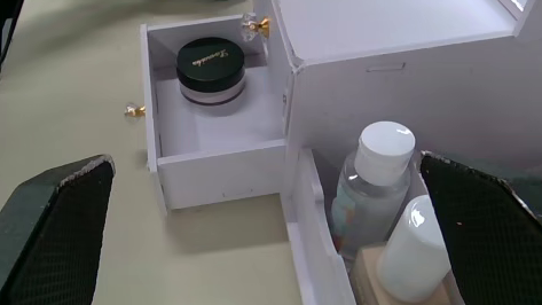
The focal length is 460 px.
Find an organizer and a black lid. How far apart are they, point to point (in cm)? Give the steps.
Organizer: at (393, 28), depth ≈ 23.7 cm
Black lid: at (210, 64), depth ≈ 34.3 cm
Difference in the image plane ≈ 10.0 cm
Depth difference = 34.3 − 23.7 = 10.6 cm
Distance = √(difference in the image plane² + depth difference²) = √(10.0² + 10.6²) = 14.6 cm
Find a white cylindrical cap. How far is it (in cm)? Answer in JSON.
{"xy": [414, 263], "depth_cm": 16.6}
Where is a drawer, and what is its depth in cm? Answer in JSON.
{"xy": [212, 154], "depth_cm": 26.4}
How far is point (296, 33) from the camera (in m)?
0.24
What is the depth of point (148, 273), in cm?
27.3
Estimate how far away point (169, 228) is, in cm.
29.5
